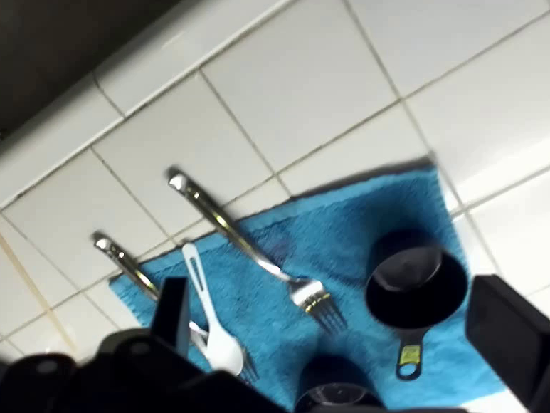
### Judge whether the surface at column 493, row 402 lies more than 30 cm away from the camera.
Yes.

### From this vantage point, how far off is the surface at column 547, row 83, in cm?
Around 38.8 cm.

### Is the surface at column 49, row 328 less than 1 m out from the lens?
Yes.

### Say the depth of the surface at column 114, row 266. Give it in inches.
Approximately 18.3 in.

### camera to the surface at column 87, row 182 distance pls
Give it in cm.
Roughly 42.6 cm.

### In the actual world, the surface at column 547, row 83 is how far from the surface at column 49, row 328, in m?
Around 0.479 m, point to point.

